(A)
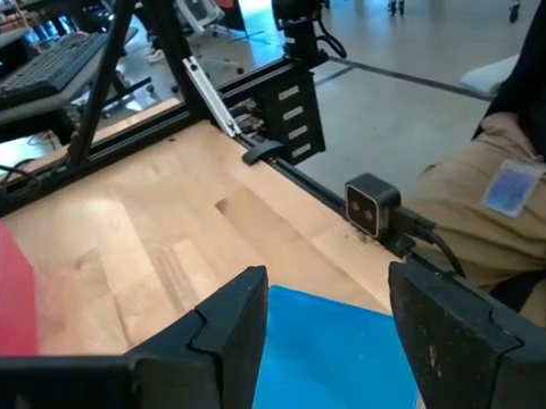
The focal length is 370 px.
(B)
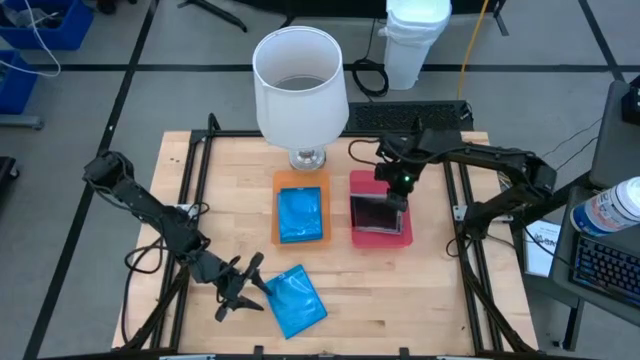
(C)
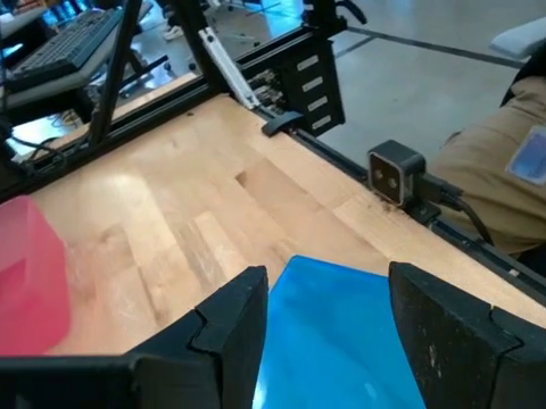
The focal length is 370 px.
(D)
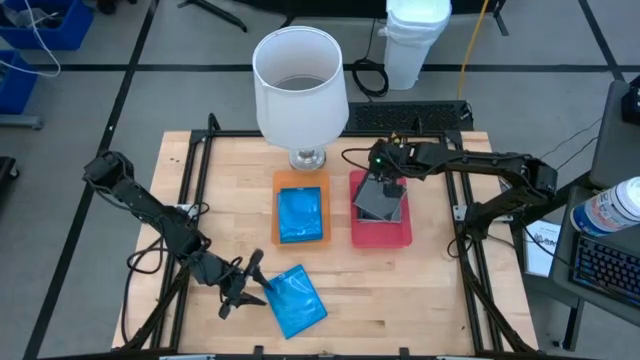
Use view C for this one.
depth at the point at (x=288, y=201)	38.6 cm.
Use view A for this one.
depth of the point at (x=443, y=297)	7.8 cm.
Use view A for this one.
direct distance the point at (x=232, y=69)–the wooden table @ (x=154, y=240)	320.8 cm.
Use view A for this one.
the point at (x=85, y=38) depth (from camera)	105.9 cm.
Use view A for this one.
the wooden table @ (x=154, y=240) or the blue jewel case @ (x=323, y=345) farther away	The wooden table.
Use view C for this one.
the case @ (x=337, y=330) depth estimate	25.4 cm.
